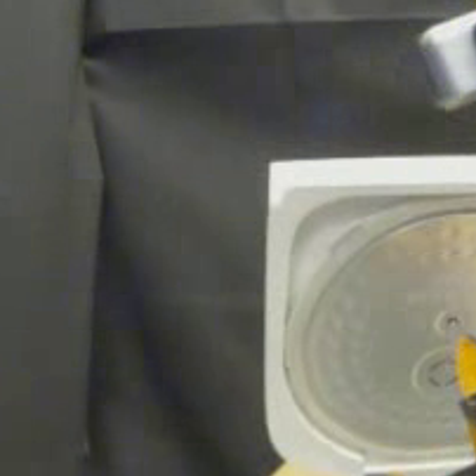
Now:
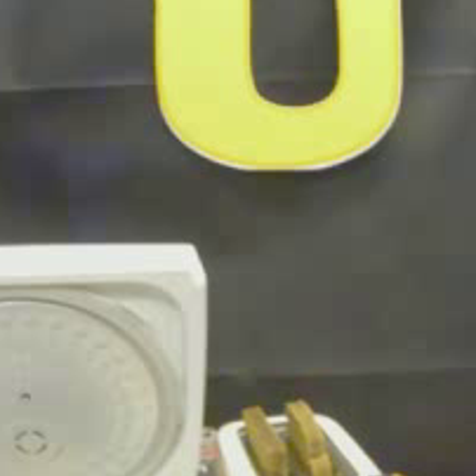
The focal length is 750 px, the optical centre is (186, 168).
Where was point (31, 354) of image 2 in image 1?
[470, 275]
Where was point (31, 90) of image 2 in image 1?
[350, 21]
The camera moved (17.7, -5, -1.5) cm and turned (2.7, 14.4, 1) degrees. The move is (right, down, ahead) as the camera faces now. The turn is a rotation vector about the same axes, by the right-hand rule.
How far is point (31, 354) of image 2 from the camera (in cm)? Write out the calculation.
In image 1: (470, 275)
Lens distortion: too large to triangulate
Depth by eye: about 51.0 cm
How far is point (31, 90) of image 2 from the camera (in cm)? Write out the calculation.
In image 1: (350, 21)
Lens distortion: too large to triangulate
Depth by eye: about 99.1 cm
